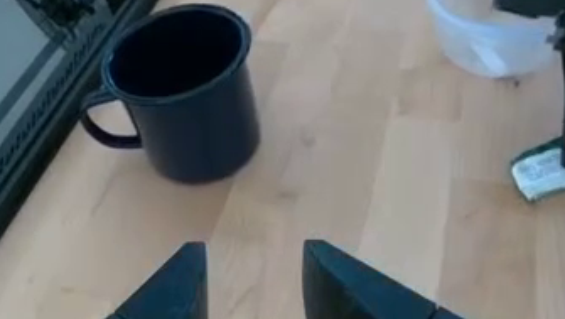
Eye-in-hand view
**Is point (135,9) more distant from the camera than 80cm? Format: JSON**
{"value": false}

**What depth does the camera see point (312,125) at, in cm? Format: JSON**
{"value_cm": 41.4}

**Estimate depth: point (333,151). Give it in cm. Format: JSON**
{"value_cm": 39.6}

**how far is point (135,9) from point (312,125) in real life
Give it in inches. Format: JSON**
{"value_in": 9.4}

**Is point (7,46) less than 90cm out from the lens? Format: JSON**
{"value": false}

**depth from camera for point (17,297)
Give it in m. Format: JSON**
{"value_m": 0.344}

